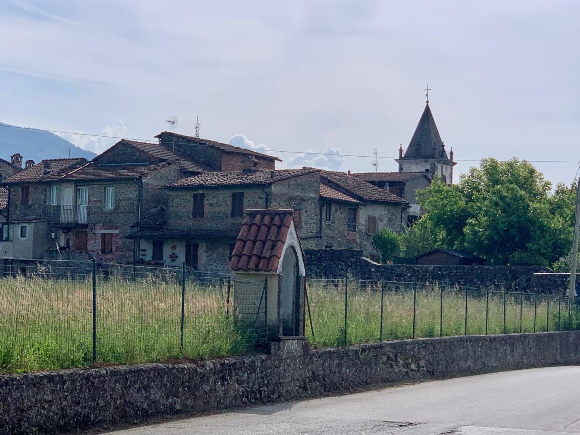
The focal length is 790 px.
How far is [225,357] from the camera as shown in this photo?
44.4 feet

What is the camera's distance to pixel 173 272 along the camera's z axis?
13.9 m

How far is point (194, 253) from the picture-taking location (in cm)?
4541

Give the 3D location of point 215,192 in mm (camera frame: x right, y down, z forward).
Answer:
(-4291, -1445, 45246)

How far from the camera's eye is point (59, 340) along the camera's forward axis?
36.1 ft

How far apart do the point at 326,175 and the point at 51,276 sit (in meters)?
44.7

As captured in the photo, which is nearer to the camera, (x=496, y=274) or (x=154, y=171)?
(x=496, y=274)

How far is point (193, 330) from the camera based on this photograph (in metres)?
13.4

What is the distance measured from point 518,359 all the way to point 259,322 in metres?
15.2

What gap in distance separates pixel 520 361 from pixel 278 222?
1534 centimetres

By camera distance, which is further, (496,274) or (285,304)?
(496,274)

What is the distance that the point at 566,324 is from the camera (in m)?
33.9

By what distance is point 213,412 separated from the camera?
12701mm

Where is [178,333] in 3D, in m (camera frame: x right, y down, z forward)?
(-1.86, 1.93, 13.08)

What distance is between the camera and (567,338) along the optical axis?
32736mm

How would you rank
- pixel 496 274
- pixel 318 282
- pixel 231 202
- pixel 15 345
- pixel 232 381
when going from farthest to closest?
pixel 231 202 → pixel 496 274 → pixel 318 282 → pixel 232 381 → pixel 15 345

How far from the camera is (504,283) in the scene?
3732 cm

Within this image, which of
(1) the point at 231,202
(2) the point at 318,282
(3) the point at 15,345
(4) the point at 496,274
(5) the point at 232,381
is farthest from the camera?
(1) the point at 231,202

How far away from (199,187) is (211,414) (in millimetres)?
33441

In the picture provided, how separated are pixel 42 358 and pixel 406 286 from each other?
1971cm

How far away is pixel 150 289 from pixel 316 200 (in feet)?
113

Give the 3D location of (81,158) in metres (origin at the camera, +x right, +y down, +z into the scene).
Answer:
(-15.34, -4.33, 58.18)

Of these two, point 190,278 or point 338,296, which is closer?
point 190,278
